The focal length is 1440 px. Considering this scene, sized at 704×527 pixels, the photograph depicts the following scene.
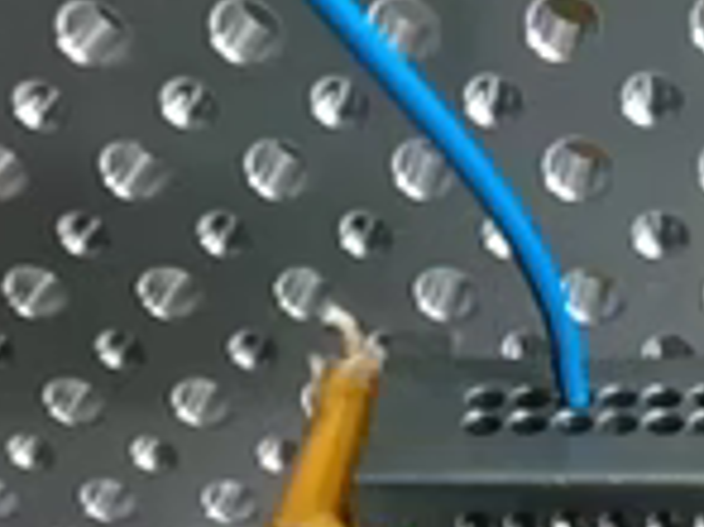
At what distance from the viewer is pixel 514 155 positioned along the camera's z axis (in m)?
0.18

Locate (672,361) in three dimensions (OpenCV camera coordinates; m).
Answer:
(0.027, 0.009, 0.122)

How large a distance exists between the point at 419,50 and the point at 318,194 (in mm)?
26

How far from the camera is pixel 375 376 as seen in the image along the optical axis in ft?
0.43

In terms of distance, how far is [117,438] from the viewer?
0.23 meters

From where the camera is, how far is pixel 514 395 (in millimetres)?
121

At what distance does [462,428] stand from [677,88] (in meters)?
0.07

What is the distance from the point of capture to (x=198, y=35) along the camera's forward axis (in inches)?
7.29

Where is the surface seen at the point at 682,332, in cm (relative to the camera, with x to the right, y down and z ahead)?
(4.5, 1.0, 19.2)

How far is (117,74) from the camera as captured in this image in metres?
0.19

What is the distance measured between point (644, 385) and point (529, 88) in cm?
6.6

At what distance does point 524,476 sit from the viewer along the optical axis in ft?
0.36

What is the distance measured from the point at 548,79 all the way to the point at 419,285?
0.126 feet

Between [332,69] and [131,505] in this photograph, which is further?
[131,505]

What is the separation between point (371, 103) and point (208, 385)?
0.06 meters

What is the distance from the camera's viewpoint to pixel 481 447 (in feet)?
0.38

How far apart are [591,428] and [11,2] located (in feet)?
0.35

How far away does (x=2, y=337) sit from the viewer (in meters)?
0.23

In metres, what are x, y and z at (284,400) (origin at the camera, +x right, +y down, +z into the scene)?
(-0.010, 0.020, 0.218)
